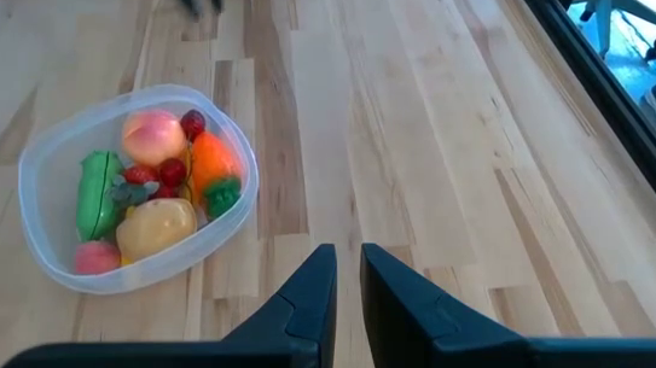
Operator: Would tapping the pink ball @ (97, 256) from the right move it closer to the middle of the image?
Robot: no
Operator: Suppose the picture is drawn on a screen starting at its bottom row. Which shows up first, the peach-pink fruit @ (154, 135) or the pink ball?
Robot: the pink ball
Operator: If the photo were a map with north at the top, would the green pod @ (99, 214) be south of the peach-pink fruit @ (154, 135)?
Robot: yes
